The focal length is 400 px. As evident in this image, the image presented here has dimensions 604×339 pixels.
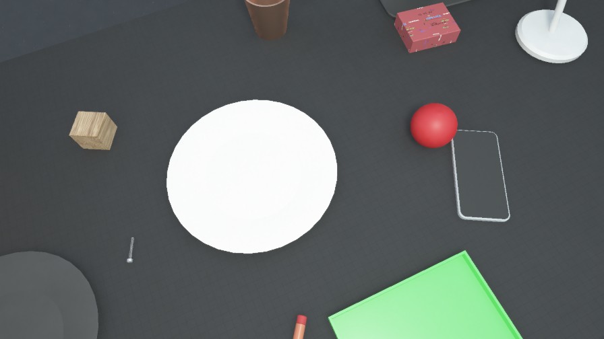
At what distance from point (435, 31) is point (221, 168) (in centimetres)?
43.1

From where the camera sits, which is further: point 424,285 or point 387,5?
point 387,5

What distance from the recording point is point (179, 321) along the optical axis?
0.51 m

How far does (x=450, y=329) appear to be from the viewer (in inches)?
19.41

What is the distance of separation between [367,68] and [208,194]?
0.34 m

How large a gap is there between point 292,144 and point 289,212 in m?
0.11

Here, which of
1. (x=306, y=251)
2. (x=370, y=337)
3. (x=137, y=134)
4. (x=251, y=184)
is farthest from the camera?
(x=137, y=134)

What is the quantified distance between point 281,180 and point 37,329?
1.209 ft

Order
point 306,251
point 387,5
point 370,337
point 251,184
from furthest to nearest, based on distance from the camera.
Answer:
point 387,5
point 251,184
point 306,251
point 370,337

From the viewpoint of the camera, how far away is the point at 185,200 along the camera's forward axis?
1.856 feet

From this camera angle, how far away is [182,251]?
0.55 metres

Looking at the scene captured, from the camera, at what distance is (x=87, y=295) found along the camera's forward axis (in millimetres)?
508

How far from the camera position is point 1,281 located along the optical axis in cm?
52.5

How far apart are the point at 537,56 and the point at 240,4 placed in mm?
540

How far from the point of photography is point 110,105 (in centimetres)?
65.9

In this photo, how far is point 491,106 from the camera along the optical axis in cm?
64.2

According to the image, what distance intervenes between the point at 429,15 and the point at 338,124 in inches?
10.57

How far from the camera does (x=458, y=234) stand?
549mm

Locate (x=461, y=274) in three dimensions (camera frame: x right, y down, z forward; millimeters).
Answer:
(211, 139, 523)

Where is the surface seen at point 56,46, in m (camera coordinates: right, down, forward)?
(-0.448, -0.224, 0.721)

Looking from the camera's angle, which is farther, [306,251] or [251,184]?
[251,184]

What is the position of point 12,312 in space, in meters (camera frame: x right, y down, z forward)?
(-0.375, 0.186, 0.512)
